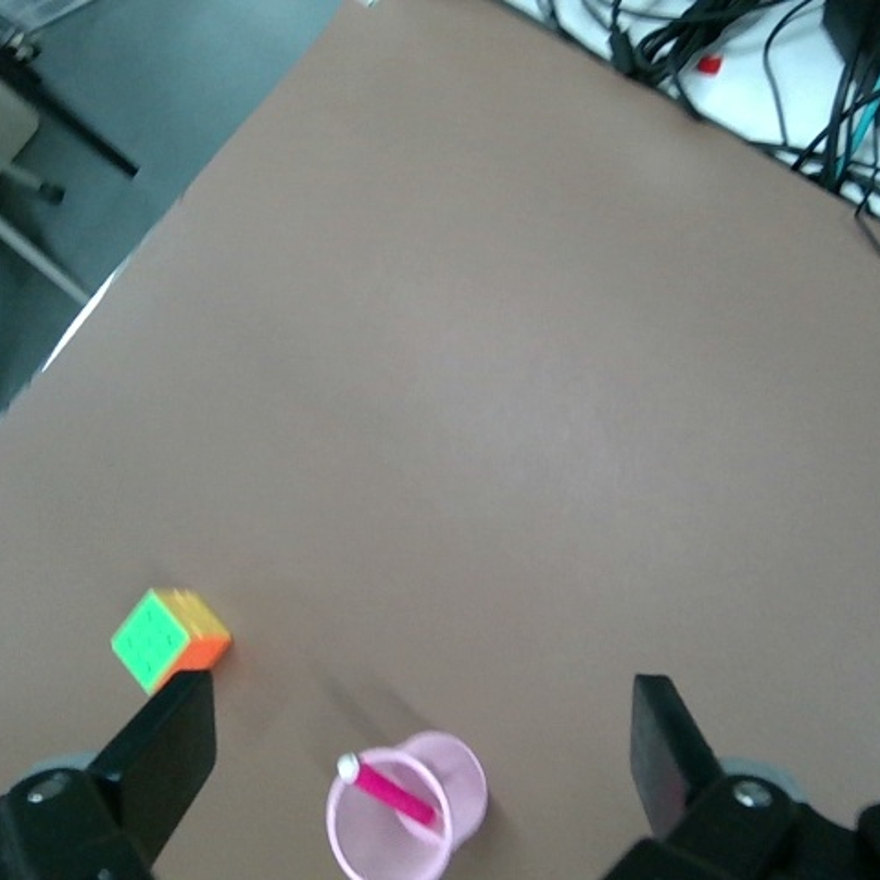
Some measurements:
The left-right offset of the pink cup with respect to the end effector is 2 in left.
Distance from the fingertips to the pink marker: 14 in.
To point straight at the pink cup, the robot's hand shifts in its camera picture down.
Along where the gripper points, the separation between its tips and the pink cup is 13 in.
